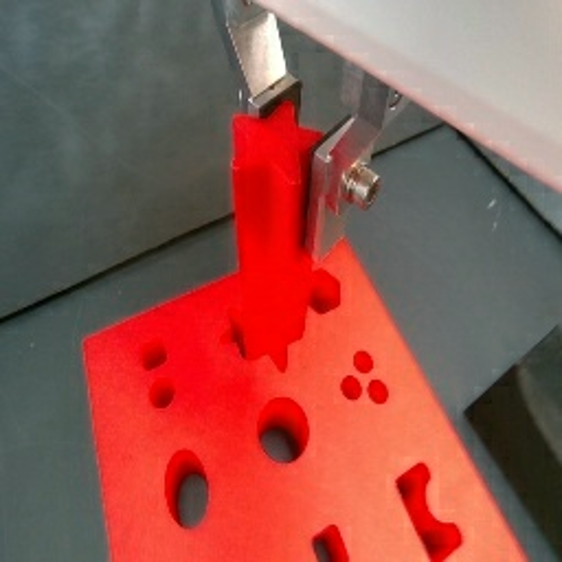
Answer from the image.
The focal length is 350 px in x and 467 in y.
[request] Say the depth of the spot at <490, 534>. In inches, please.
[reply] Somewhere near 8.4 inches.
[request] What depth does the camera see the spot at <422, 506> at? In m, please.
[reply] About 0.224 meters from the camera.
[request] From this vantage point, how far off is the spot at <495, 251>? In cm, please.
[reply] Roughly 39.0 centimeters.
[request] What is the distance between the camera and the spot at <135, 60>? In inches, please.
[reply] It's roughly 12.4 inches from the lens.
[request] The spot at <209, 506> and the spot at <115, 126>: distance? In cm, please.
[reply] Estimated: 26.0 centimeters.
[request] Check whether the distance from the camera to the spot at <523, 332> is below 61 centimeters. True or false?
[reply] true
